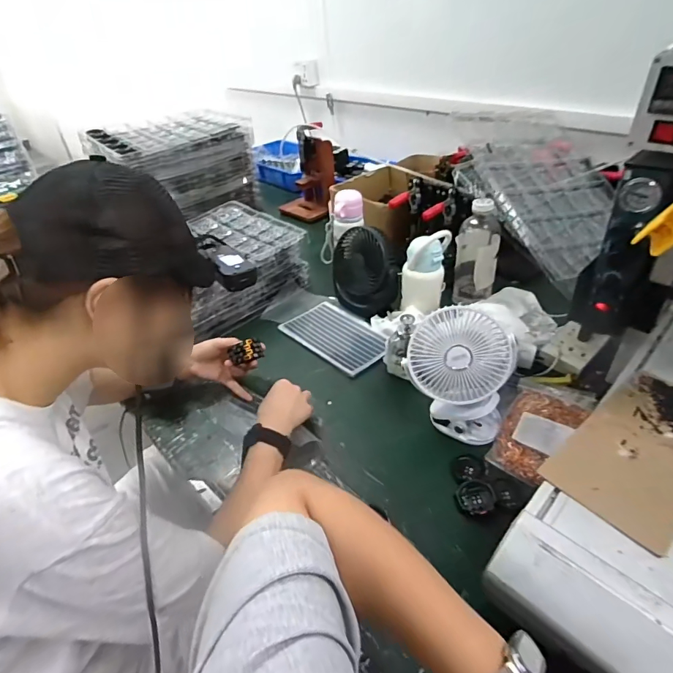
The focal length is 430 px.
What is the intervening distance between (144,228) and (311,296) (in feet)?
1.992

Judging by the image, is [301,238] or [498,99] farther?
[498,99]

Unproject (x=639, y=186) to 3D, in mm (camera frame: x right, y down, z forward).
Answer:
(392, -194, 559)

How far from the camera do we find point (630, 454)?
48.3cm

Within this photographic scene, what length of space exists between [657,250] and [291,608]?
542mm

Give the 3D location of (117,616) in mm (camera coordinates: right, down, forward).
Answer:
(-227, 290, 449)

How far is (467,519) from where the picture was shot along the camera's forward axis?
58.4cm

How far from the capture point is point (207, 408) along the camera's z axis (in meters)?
0.769

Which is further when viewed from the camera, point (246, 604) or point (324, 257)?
point (324, 257)

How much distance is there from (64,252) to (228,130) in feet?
3.450

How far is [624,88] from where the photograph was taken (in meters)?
0.814

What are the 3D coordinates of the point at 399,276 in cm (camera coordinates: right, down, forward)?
(13.3, -12.6, 91.1)

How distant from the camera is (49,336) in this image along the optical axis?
0.460 metres

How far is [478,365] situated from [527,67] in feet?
2.827

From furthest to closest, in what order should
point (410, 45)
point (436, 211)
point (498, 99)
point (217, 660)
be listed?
point (410, 45) → point (498, 99) → point (436, 211) → point (217, 660)

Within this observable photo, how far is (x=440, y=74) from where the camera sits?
1324 mm

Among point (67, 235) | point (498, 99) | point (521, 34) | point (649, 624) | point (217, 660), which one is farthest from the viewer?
point (498, 99)

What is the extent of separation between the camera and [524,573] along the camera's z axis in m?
0.406

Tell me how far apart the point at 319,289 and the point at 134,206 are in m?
0.860

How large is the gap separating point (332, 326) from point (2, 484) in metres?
0.640

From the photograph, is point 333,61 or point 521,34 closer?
point 521,34

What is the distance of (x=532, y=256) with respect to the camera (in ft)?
2.582

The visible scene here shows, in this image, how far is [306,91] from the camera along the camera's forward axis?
166.0 cm
